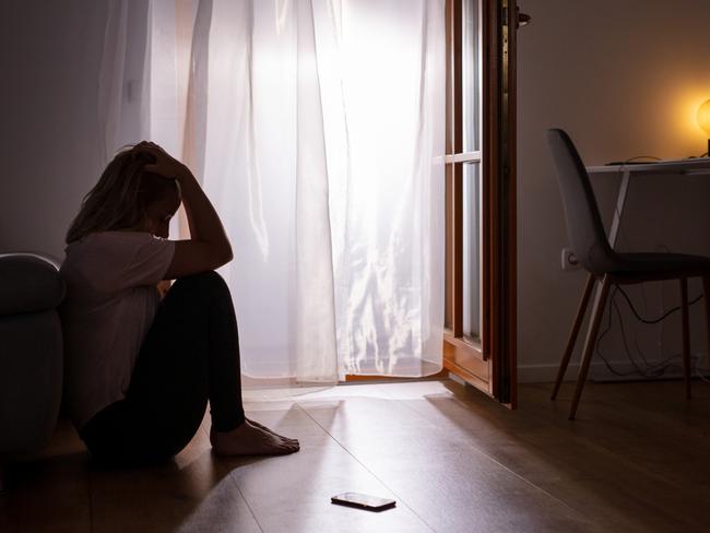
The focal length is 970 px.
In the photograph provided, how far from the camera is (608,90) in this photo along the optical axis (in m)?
3.65

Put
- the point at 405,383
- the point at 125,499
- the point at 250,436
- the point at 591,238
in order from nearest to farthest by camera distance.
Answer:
1. the point at 125,499
2. the point at 250,436
3. the point at 591,238
4. the point at 405,383

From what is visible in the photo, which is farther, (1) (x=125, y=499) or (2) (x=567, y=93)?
(2) (x=567, y=93)

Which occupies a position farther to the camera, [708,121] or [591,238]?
[708,121]

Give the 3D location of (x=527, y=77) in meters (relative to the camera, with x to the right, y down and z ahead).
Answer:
(0.63, -0.70, 3.58)

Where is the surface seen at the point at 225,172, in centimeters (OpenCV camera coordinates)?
(-43, -32, 325)

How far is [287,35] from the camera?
327 centimetres

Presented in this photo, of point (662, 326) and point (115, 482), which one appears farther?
point (662, 326)

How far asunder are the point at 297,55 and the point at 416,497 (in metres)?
1.72

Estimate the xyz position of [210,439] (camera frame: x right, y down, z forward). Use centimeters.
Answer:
(-39, 46, 259)

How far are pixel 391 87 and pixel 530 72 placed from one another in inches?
22.0

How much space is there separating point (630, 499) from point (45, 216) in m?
2.12

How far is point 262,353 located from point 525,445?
1081mm

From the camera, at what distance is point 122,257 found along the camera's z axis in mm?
2232

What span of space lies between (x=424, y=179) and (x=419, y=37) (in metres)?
0.49

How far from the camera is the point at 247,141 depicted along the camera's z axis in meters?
3.27

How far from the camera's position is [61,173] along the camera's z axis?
3252 mm

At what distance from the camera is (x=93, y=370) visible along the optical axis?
2.27 metres

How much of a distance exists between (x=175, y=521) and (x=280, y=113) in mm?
1706

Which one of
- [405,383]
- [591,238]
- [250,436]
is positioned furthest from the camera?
[405,383]

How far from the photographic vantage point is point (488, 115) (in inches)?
119

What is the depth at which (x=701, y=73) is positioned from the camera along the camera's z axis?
12.3ft

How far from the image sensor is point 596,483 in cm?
219
